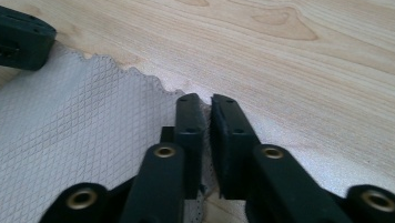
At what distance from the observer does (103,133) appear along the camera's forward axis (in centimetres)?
10.0

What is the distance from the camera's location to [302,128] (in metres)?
0.113

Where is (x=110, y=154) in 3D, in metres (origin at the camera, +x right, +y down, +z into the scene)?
(-0.035, 0.017, 0.096)

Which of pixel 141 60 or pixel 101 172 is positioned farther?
pixel 141 60

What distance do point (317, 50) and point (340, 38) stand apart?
0.016 metres

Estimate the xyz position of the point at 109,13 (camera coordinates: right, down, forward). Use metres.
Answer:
(-0.056, -0.062, 0.149)

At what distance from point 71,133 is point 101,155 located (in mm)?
18

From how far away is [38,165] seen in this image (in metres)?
0.095

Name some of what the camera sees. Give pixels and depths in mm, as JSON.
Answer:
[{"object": "cloth", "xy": [60, 135], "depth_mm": 100}]

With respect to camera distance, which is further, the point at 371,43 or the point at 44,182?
the point at 371,43

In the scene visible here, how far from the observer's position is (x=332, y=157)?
10.6cm

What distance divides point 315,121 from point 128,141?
8.5 cm

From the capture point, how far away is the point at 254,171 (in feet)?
0.230

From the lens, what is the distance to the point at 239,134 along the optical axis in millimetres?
75

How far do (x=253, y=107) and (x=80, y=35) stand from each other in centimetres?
11.1

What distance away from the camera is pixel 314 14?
143 millimetres

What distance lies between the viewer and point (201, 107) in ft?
0.326

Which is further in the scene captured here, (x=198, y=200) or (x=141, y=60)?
(x=141, y=60)
